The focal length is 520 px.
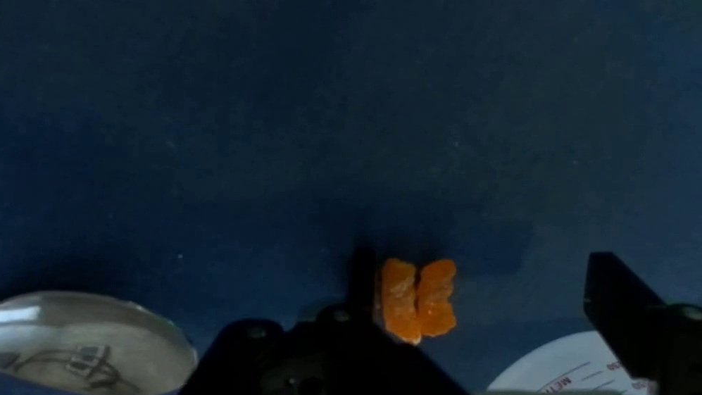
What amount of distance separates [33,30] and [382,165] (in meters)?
0.083

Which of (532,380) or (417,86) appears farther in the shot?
(532,380)

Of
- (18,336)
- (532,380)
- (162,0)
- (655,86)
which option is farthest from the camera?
(532,380)

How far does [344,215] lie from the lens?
0.147 metres

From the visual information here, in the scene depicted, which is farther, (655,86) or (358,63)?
(655,86)

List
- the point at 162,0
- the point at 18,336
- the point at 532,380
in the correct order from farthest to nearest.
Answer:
the point at 532,380, the point at 18,336, the point at 162,0

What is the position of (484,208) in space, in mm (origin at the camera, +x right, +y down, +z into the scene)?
(42, 4, 160)

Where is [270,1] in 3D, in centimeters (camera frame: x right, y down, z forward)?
(-1.8, -4.4, 11.8)

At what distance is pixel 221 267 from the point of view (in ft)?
0.475

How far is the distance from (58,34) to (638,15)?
14.6 cm

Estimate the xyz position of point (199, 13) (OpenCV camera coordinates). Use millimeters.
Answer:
(-32, -40, 115)

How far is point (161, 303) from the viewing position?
0.475ft

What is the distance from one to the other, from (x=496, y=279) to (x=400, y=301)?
4.0cm

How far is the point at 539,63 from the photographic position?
0.142 m

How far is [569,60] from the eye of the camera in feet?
0.473

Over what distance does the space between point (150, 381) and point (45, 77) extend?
8.5cm

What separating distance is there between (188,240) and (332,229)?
0.127 ft

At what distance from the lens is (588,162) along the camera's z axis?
16.3cm

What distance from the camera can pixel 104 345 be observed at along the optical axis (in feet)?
0.456

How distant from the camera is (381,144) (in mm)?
141

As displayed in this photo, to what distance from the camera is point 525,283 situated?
18.0cm

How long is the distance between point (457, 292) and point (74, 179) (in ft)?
0.382

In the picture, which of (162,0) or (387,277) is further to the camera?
(387,277)
